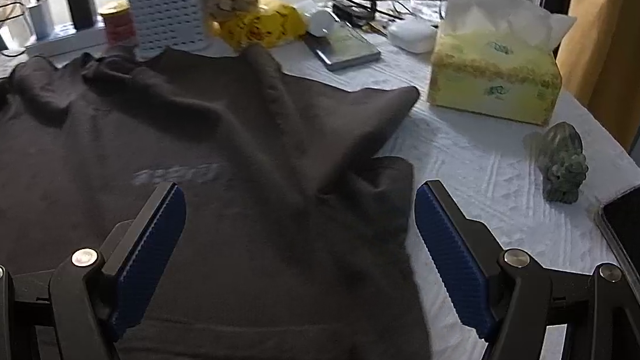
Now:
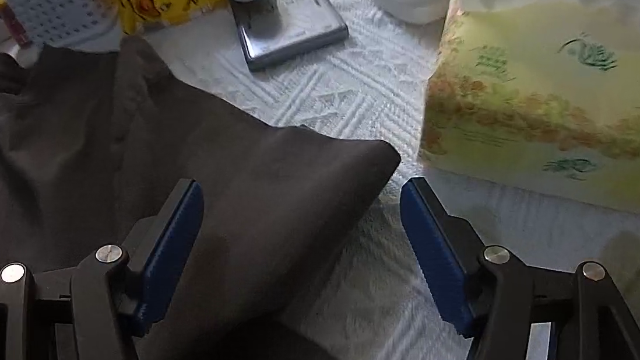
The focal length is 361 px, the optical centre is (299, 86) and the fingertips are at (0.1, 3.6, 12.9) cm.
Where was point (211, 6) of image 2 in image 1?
[293, 38]
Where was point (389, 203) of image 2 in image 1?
[416, 118]
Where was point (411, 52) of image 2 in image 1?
[416, 65]
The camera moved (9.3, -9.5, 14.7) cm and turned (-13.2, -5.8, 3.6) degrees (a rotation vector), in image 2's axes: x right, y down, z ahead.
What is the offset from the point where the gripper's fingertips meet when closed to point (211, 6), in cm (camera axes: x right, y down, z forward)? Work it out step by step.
Match in image 1: (293, 38)
Lens distortion: small
With the camera's turn undone = (293, 38) rotated by (13.2, 5.8, -3.6) degrees = (325, -52)
Shift in x = 325 − 211 = 114 px
Pixels from centre = 325 − 299 = 26 px
Depth = (focal length × move right − pixels from centre × move ahead) ÷ shift = (361 × 9.3 − 26 × 14.7) ÷ 114 = (3357.3 − 382.2) ÷ 114 = 2975.1 ÷ 114 = 26.1 cm
Right of the camera ≈ -6.7 cm
Down from the camera ≈ -6.0 cm
From the fingertips = (right, down, depth) − fingertips = (-6.7, -6.0, 26.1) − (0.1, 3.6, 12.9) = (-6.8, -9.6, 13.2) cm
Would closing now pinch that exact spot? no
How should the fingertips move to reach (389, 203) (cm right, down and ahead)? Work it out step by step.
Match in image 1: (416, 118)
Lens distortion: small
With the camera's turn undone = (416, 118) rotated by (13.2, 5.8, -3.6) degrees = (458, 25)
Shift in y = 25 − 203 = -178 px
Pixels from centre = 25 − 86 = -61 px
Depth = (focal length × move down − pixels from centre × move ahead) ÷ shift = (361 × (-9.5) − (-61) × 14.7) ÷ (-178) = (-3429.5 − (-896.7)) ÷ (-178) = -2532.8 ÷ (-178) = 14.2 cm
Right of the camera ≈ 3.8 cm
Down from the camera ≈ 4.9 cm
From the fingertips = (right, down, depth) − fingertips = (3.8, 4.9, 14.2) − (0.1, 3.6, 12.9) = (3.7, 1.3, 1.3) cm
Would closing now pinch that exact spot? maybe
